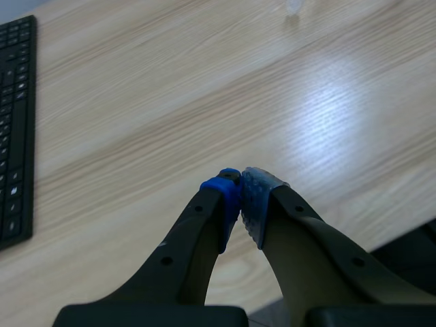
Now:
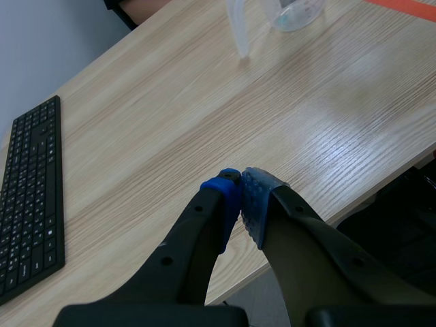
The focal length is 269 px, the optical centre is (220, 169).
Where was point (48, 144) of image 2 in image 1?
[18, 75]
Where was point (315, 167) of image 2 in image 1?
[386, 166]
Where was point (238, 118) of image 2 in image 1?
[282, 87]
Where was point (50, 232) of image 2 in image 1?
[14, 191]
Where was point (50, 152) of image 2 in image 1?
[20, 86]
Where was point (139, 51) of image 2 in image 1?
out of view
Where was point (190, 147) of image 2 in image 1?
[216, 112]
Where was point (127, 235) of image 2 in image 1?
[124, 211]
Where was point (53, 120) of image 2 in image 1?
[27, 45]
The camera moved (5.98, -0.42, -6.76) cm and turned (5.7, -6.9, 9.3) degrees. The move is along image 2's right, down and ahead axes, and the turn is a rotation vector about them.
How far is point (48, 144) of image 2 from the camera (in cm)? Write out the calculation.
Match in image 1: (18, 75)
Lens distortion: small
With the camera's turn undone = (18, 75) rotated by (-5.7, 6.9, -9.3) degrees = (59, 138)
Parallax in x = 59 - 48 = 11 px
Pixels from centre = 59 - 220 = -161 px
Depth = (focal length · move right - pixels from centre · move ahead) / parallax = (269 · 5.98 - (-161) · (-6.76)) / 11 = (1608.62 - 1088.36) / 11 = 520.26 / 11 = 47.3 cm
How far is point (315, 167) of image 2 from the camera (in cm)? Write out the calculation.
Match in image 1: (386, 166)
Lens distortion: small
With the camera's turn undone = (386, 166) rotated by (-5.7, 6.9, -9.3) degrees = (433, 162)
Parallax in x = 433 - 315 = 118 px
Pixels from centre = 433 - 220 = 213 px
Depth = (focal length · move right - pixels from centre · move ahead) / parallax = (269 · 5.98 - 213 · (-6.76)) / 118 = (1608.62 - (-1439.88)) / 118 = 3048.5 / 118 = 25.8 cm
